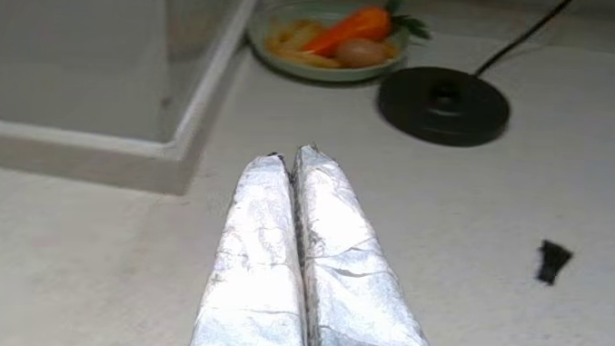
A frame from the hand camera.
In this photo, of the surface at (59, 333) and the surface at (190, 271), the more distant one is the surface at (190, 271).
Seen from the camera, the surface at (474, 64) lies at a depth of 77.7 cm.
The camera sees the surface at (58, 124) at a depth of 52.2 cm.
Seen from the camera, the surface at (4, 175) lies at a depth of 52.3 cm.
The surface at (59, 333) lies at a distance from the surface at (58, 124) of about 20.8 cm.
The estimated depth of the surface at (135, 122) from the camera is 51.1 cm.
